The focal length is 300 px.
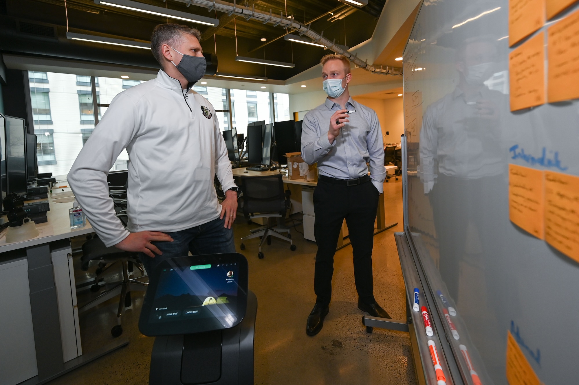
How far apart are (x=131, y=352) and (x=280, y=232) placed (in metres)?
2.23

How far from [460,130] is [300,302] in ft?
6.73

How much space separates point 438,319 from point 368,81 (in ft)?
29.8

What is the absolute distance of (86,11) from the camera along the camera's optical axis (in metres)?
6.02

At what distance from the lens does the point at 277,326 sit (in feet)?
7.00

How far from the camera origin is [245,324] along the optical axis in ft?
2.56

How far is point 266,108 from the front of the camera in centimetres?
1076

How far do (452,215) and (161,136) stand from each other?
3.45 ft

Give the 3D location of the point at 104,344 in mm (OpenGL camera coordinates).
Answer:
(-1246, -1030, -2016)

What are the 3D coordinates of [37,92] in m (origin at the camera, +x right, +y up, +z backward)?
(-5.48, 2.17, -6.48)

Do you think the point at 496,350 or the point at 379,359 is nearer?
the point at 496,350

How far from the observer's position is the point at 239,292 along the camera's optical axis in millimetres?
713

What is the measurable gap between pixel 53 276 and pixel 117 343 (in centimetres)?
64

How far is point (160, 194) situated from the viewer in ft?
3.96

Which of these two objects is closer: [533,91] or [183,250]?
[533,91]

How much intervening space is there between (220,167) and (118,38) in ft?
20.8

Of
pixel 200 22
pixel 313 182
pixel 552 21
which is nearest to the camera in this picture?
pixel 552 21

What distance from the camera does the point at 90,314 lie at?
7.87 feet

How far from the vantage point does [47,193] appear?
356cm

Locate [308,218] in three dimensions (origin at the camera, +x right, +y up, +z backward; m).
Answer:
(0.24, -0.33, -3.72)

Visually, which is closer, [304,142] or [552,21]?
[552,21]

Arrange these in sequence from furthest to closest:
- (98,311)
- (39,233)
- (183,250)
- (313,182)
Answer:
(313,182), (98,311), (39,233), (183,250)

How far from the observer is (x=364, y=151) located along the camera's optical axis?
195cm
